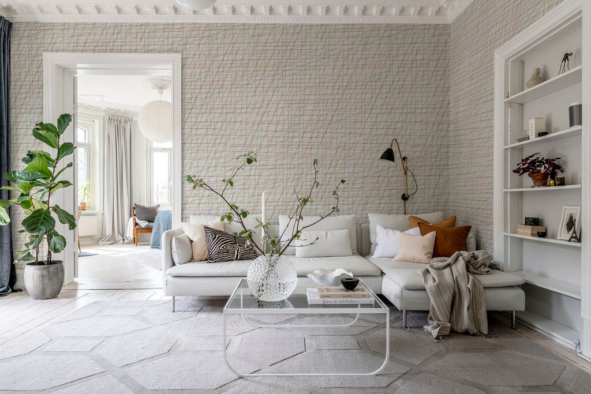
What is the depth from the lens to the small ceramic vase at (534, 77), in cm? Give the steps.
Opposite edges: (525, 84), (541, 76)
Actual size parallel to the image plane: about 13.5 cm
Apparent size = sqrt((541 - 525)^2 + (84 - 76)^2) = 18 px
Focal length: about 370 px
Depth = focal length * actual size / apparent size = 370 * 13.5 / 18 = 277.5 cm
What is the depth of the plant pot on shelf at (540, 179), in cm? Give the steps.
Opposite edges: (528, 175), (548, 175)
Actual size parallel to the image plane: about 14.6 cm
Apparent size = 548 - 528 = 20 px
Depth = focal length * actual size / apparent size = 370 * 14.6 / 20 = 270.1 cm
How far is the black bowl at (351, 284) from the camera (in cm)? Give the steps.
Opposite edges: (340, 281), (359, 281)
Actual size parallel to the image plane: about 11.3 cm
Apparent size = 359 - 340 = 19 px
Depth = focal length * actual size / apparent size = 370 * 11.3 / 19 = 220.1 cm
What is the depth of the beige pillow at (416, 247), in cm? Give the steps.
Opposite edges: (392, 258), (431, 258)
Actual size parallel to the image plane: about 34.0 cm
Apparent size = 431 - 392 = 39 px
Depth = focal length * actual size / apparent size = 370 * 34.0 / 39 = 322.6 cm
